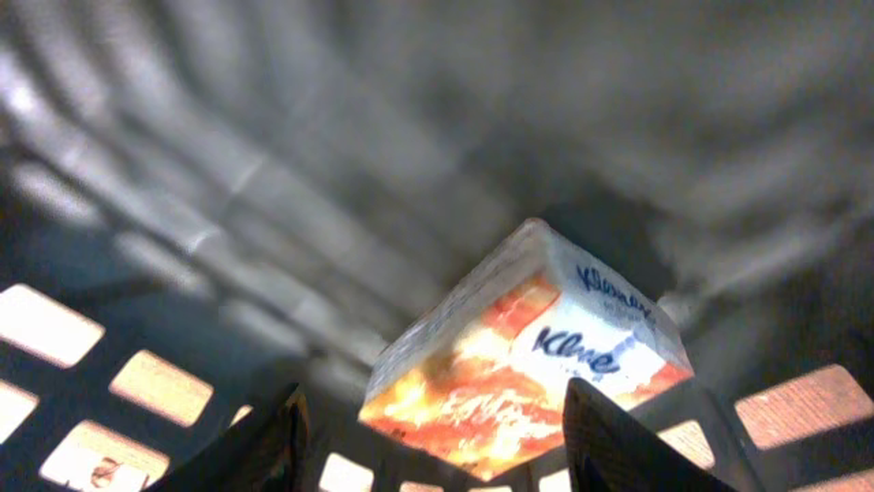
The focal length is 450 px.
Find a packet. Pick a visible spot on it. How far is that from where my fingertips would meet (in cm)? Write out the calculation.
Where the fingertips would meet: pixel (433, 404), depth ≈ 9.5 cm
Packet: pixel (544, 321), depth ≈ 9.5 cm
Ahead = object depth - fingertip depth = 9.5 - 9.5 = 0.0 cm
Right of the fingertips ≈ 2.4 cm
Down from the fingertips ≈ -1.8 cm
Total distance = √(ahead² + right² + down²) = √(0.0² + 2.4² + (-1.8)²) = 3.0 cm
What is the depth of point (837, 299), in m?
0.107
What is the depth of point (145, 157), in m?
0.116
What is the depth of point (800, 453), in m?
0.100
